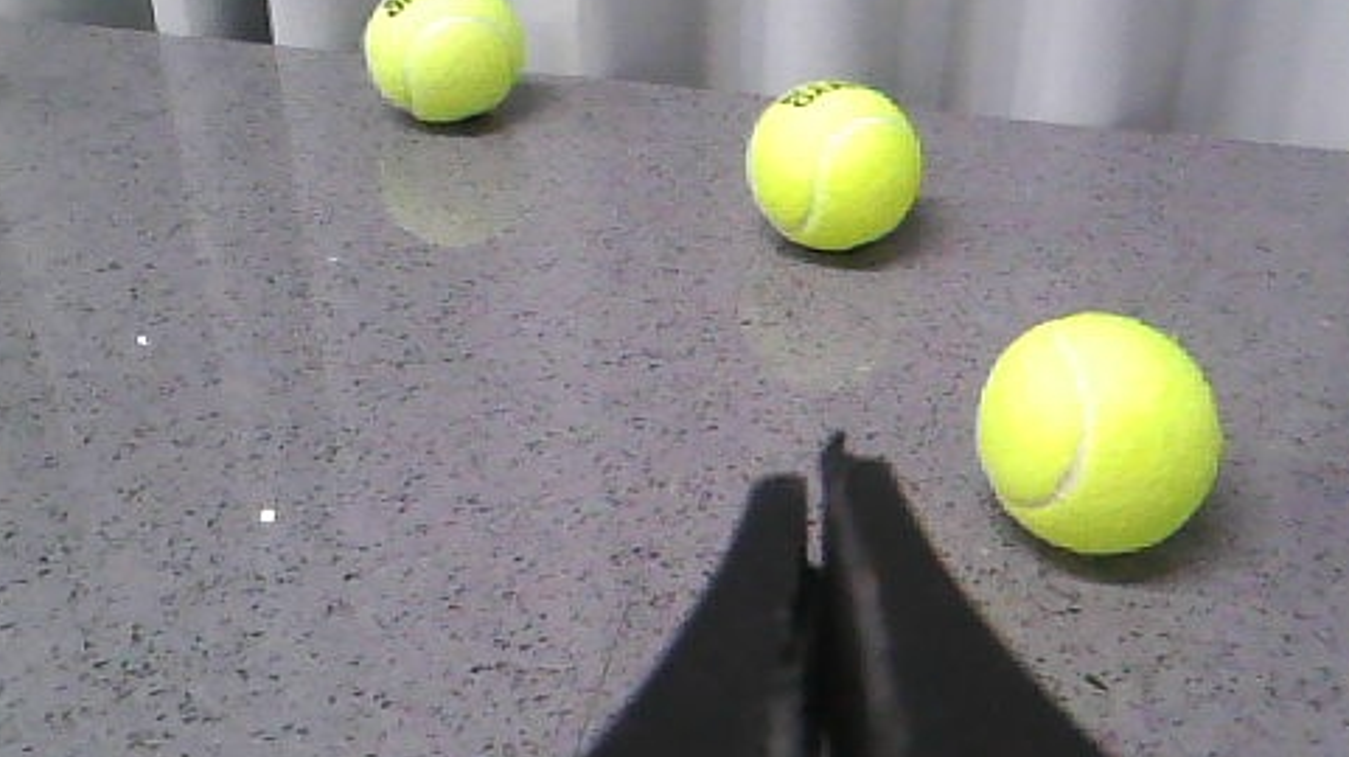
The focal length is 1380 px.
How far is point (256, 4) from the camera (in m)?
0.730
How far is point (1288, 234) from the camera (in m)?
0.581
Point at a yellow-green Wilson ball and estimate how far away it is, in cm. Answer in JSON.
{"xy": [1097, 419], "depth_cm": 36.5}
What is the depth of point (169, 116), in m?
0.633
